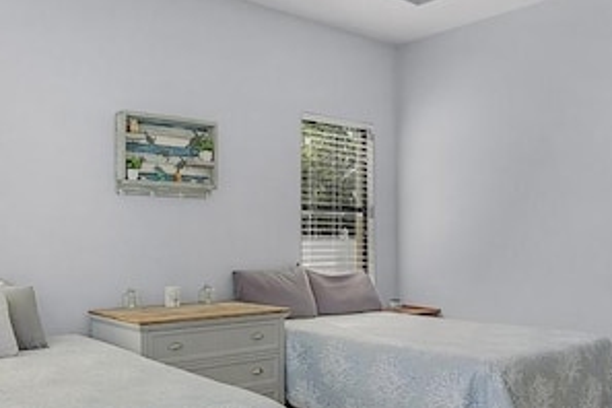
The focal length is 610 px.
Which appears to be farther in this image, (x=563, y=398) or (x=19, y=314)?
(x=563, y=398)

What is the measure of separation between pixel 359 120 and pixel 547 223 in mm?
1693

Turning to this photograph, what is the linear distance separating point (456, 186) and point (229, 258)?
83.2 inches

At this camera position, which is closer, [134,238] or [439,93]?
[134,238]

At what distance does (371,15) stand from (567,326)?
109 inches

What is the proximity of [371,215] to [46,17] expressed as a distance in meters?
3.29

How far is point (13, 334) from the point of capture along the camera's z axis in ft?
8.83

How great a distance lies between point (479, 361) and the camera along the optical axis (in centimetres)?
311

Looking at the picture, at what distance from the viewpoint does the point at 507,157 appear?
5181mm

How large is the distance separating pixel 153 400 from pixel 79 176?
197cm

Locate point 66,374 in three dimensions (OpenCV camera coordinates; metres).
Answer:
(-0.98, 0.70, 2.32)

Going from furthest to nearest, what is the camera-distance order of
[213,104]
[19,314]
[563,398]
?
[213,104]
[563,398]
[19,314]

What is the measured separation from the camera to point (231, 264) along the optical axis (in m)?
4.46

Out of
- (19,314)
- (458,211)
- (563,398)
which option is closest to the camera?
(19,314)

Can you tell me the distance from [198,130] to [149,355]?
174 centimetres

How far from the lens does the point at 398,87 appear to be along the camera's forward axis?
5968 millimetres

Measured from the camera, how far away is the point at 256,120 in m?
4.73

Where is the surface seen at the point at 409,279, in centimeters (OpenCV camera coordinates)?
(88, 70, 576)

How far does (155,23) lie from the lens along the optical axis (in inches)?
160

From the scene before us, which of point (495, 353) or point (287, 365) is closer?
point (495, 353)

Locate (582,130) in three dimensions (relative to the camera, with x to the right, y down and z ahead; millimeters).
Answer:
(1872, -489, 4840)

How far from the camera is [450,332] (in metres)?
3.88

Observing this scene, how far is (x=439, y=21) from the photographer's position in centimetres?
541
